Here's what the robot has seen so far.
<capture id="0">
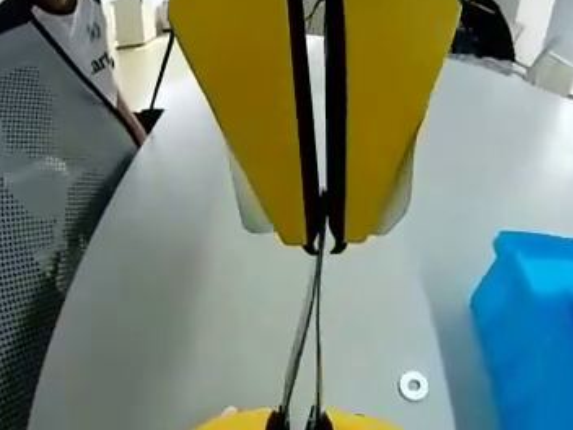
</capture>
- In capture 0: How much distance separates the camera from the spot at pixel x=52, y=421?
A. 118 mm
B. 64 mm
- A
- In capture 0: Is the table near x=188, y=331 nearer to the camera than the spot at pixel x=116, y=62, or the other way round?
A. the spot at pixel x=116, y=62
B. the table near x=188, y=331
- B
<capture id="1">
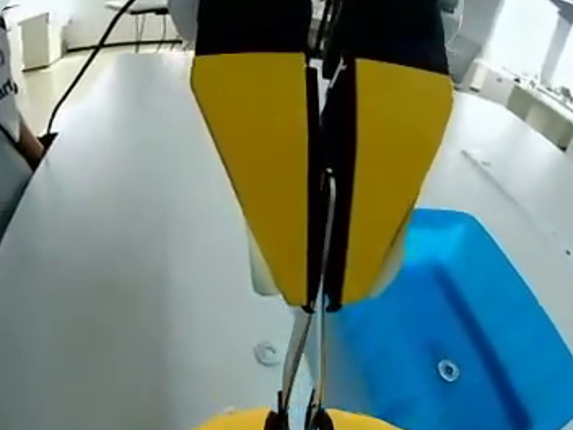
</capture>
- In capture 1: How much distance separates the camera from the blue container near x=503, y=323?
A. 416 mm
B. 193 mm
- B
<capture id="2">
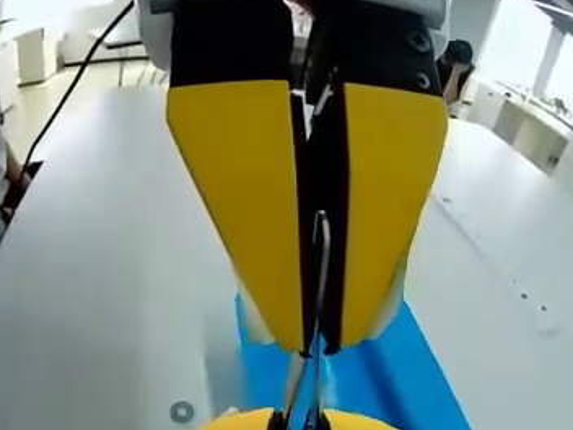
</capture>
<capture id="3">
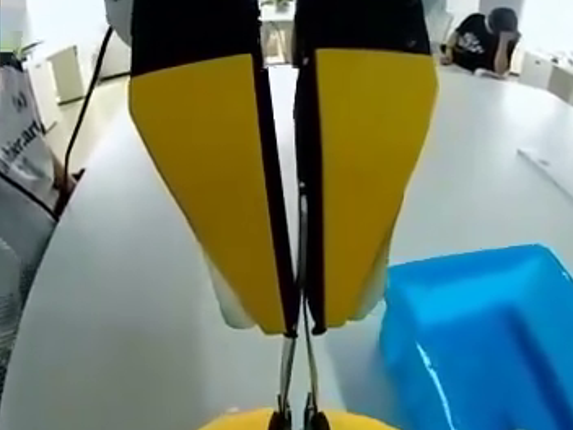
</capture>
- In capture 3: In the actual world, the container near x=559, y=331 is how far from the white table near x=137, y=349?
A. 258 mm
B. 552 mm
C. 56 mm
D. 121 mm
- A
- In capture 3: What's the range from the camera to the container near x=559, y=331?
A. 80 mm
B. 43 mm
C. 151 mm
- C
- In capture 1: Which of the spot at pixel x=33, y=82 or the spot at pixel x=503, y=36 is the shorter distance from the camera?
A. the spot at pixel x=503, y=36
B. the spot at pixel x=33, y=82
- B
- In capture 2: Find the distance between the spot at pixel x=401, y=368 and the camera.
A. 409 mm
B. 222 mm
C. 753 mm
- B
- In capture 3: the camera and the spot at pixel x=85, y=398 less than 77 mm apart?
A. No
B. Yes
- A
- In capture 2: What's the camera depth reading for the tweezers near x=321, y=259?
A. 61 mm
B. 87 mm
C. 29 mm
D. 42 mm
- A
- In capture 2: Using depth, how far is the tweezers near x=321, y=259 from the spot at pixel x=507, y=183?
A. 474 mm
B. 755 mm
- B
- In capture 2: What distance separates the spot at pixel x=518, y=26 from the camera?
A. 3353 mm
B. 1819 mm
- A
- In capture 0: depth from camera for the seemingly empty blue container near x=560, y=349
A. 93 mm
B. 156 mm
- B
